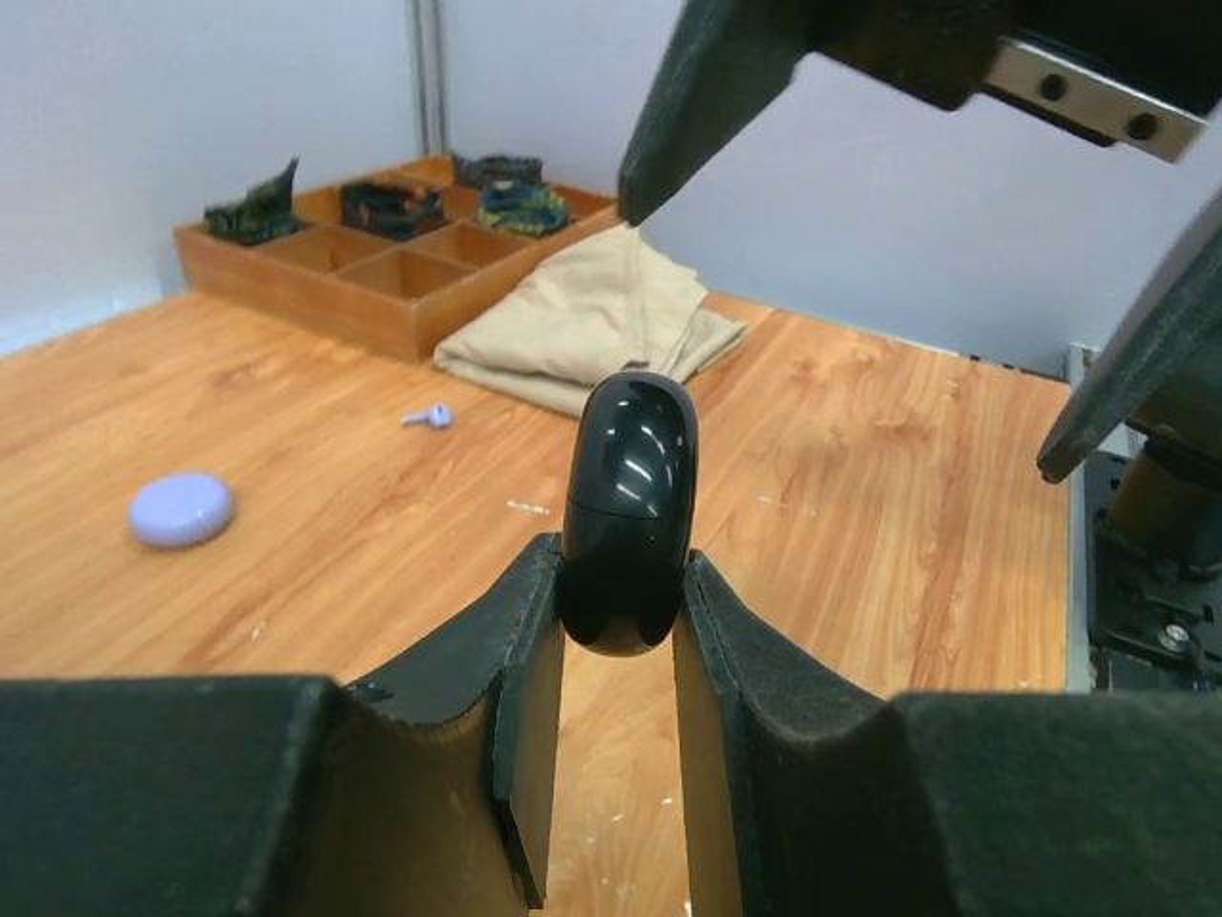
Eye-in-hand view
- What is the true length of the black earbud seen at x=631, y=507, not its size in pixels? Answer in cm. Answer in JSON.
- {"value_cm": 4.7}
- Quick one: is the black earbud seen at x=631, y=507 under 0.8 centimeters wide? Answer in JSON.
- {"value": false}
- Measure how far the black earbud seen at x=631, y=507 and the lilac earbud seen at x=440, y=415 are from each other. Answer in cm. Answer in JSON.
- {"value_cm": 40.8}
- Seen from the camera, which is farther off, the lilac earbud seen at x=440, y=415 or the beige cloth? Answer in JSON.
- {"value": "beige cloth"}
